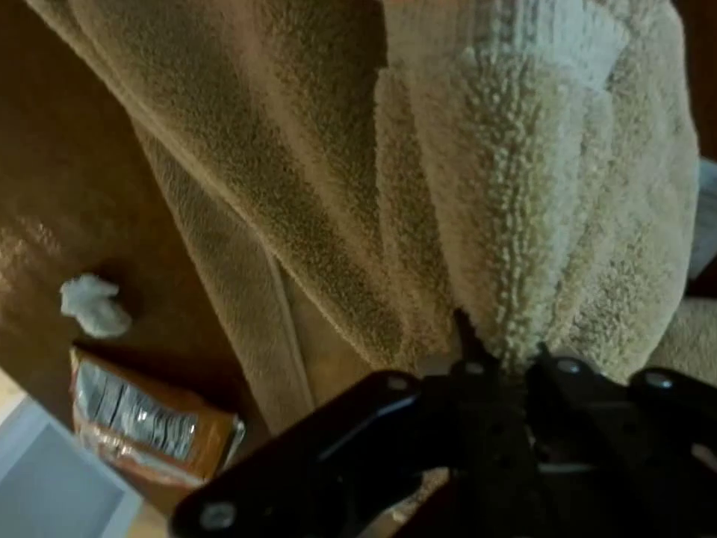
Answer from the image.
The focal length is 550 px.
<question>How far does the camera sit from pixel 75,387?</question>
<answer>Roughly 517 mm.</answer>
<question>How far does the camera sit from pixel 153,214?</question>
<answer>Roughly 415 mm.</answer>
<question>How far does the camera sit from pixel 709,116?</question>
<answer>Roughly 310 mm.</answer>
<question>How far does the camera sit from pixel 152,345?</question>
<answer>Roughly 497 mm.</answer>
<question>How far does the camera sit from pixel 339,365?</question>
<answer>Roughly 465 mm.</answer>
